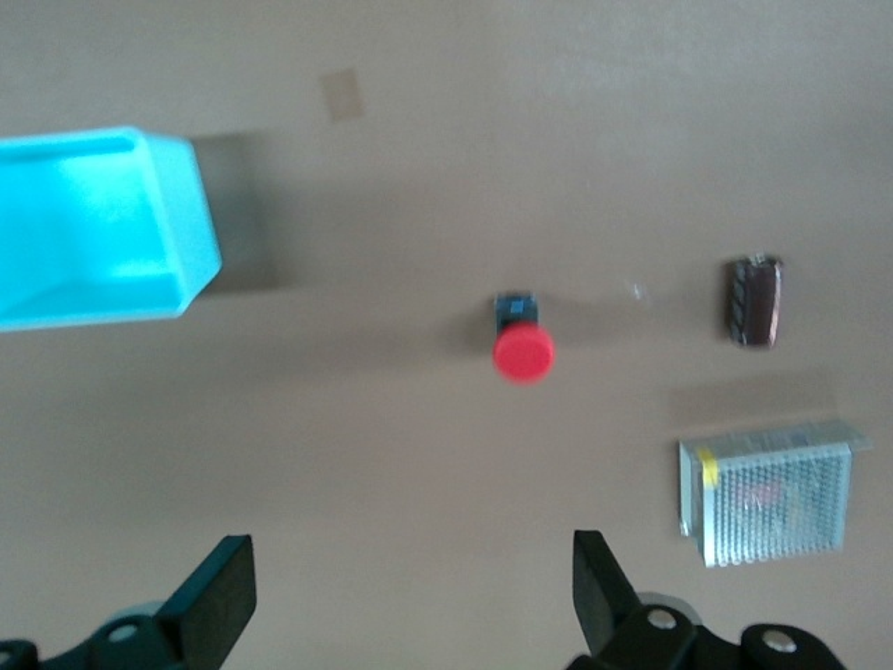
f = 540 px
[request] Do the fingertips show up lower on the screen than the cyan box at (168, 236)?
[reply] Yep
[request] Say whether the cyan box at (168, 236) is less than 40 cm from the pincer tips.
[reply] Yep
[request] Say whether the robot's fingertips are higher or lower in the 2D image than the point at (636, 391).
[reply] Lower
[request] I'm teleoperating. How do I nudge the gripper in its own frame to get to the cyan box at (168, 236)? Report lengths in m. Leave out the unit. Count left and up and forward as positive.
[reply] (0.158, 0.110, 0.166)
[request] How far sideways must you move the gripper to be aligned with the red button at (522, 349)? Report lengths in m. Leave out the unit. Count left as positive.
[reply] -0.054
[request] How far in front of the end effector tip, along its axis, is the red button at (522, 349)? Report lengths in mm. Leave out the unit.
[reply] 174
